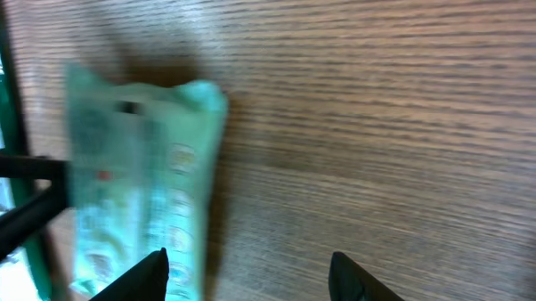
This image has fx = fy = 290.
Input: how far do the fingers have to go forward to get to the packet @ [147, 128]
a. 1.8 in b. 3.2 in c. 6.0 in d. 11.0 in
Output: a
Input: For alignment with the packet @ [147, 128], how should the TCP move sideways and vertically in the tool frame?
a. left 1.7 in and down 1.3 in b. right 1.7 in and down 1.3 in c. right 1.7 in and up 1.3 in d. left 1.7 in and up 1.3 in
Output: d
